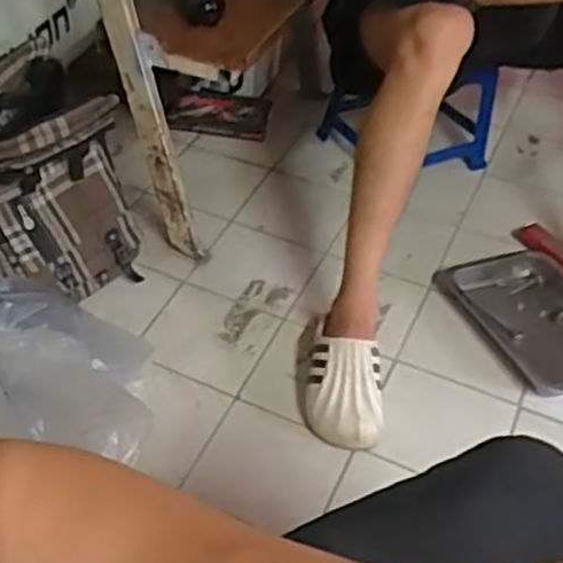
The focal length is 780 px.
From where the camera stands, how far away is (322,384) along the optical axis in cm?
117.5

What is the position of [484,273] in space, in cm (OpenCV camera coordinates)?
(34.2, -1.0, 144.5)

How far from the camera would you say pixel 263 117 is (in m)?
1.684

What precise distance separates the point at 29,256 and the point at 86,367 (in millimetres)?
316

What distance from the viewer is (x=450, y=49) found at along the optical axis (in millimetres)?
1098

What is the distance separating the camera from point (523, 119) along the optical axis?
71.75 inches

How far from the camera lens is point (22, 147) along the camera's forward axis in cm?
105.0

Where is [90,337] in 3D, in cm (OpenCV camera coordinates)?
(-27.9, 8.1, 110.4)

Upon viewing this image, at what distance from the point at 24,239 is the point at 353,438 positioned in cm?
58.4

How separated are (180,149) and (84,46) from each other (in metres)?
0.323

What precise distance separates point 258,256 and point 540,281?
1.596ft

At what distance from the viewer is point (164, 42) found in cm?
119.9

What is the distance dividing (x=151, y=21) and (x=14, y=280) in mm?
462

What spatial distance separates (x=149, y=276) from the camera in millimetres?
1346

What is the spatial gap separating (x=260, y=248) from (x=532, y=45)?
56.0 cm

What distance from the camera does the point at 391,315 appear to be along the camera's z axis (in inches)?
54.44

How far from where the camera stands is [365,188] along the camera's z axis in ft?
3.809

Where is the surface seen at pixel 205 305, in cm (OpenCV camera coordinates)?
(-13.3, 4.2, 133.3)
